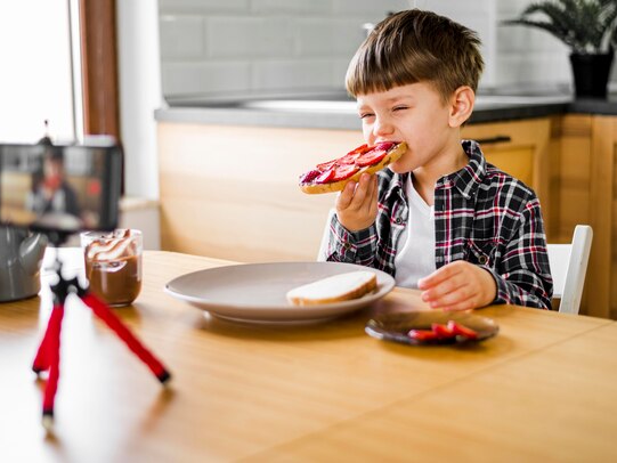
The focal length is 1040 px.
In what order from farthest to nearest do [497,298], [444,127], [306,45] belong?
[306,45] → [444,127] → [497,298]

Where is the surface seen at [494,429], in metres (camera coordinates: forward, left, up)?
(0.89, -0.16, -0.17)

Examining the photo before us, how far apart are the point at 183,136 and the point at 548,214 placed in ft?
3.50

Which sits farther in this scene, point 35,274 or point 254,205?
point 254,205

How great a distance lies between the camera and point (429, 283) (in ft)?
4.25

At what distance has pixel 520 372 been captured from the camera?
3.46 feet

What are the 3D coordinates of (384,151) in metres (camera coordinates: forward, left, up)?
(1.63, -0.12, 0.13)

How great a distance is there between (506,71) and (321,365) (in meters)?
2.90

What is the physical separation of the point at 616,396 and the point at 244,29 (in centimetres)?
228

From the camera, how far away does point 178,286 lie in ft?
4.50

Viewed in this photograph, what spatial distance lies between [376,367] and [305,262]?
447 mm

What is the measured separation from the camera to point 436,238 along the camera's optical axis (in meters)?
1.72

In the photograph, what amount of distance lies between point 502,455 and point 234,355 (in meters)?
0.39

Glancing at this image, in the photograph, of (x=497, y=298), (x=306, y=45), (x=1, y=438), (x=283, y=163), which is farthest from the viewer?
(x=306, y=45)

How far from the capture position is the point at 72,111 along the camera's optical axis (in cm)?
291

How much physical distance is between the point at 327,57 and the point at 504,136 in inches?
34.3

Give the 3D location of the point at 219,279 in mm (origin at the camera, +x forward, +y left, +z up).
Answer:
(1429, 122, -67)

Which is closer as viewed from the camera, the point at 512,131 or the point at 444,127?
the point at 444,127

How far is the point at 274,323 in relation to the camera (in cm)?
127

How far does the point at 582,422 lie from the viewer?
0.91 meters

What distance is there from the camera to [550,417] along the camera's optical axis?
92 cm

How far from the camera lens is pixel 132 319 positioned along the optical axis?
1.32m

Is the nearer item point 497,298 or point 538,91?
point 497,298
